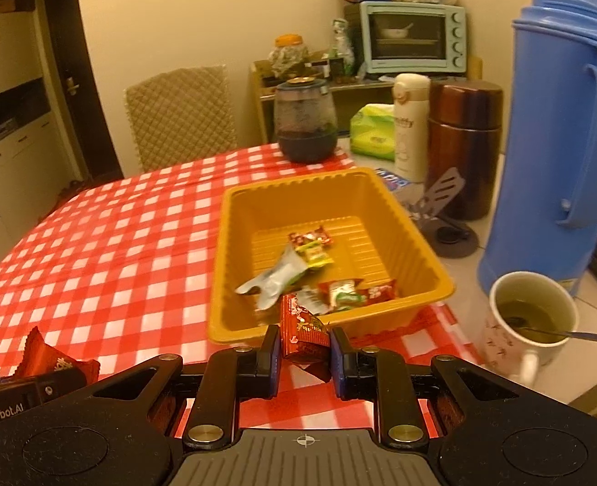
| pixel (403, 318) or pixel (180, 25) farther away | Pixel (180, 25). |
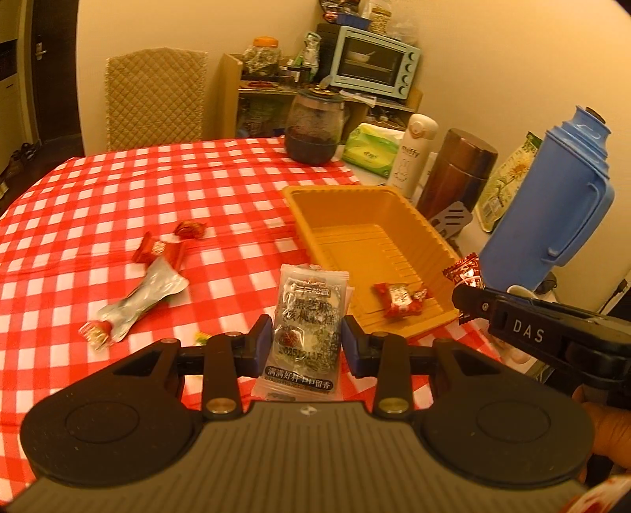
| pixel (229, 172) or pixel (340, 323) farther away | Pixel (229, 172). |
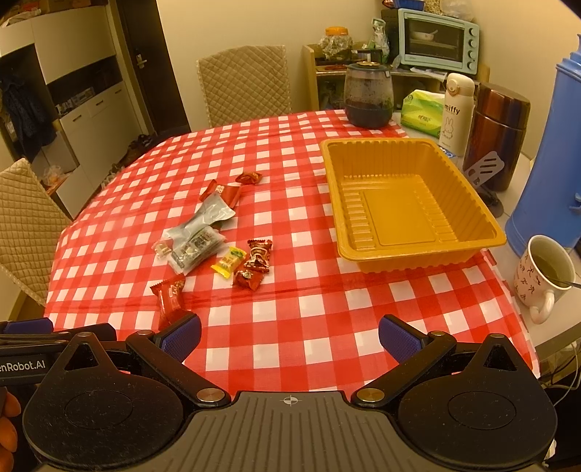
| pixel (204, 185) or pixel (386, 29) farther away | Pixel (386, 29). |
